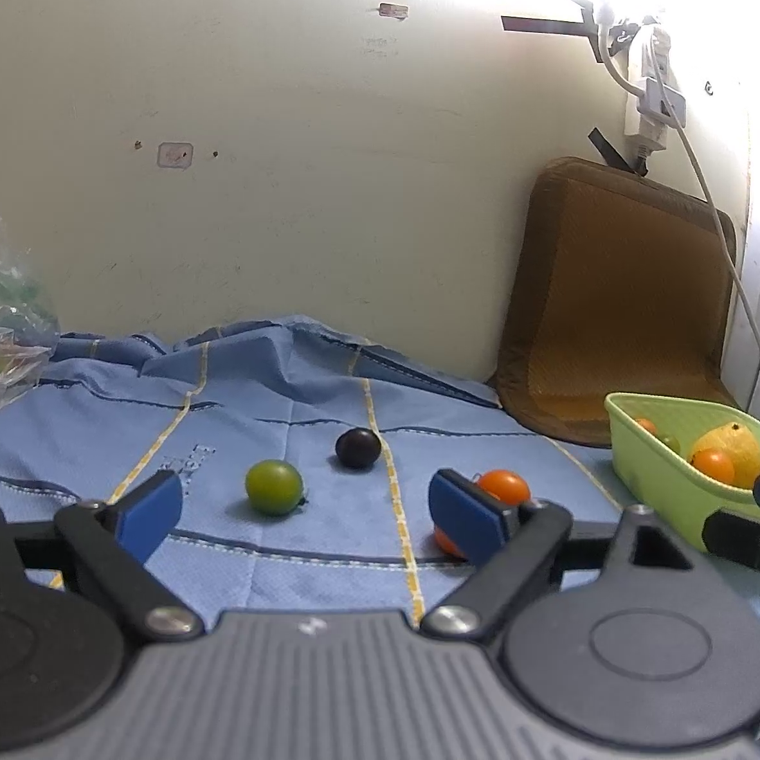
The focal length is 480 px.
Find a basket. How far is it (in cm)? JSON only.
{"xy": [659, 476], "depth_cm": 23.8}
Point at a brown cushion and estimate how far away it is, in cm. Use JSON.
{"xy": [623, 282], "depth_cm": 45.5}
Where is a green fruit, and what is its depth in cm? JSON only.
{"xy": [273, 482], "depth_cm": 24.5}
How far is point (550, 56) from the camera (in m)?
0.40
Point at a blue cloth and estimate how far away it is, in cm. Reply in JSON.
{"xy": [223, 418], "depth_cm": 36.7}
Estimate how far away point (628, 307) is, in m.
0.47
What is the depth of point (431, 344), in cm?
49.4
